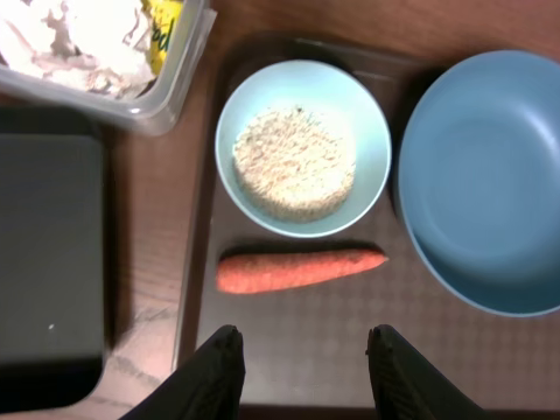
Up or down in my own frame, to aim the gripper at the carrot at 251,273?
The gripper should go down.

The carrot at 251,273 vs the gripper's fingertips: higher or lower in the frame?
In the frame, the carrot at 251,273 appears higher than the gripper's fingertips.

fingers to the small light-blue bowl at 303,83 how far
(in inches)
It's 9 in.

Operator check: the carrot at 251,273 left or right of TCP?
Left, judging by the image.

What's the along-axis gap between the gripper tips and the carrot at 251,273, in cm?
About 15 cm along the axis.

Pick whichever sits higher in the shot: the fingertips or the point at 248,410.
The fingertips are higher in the shot.

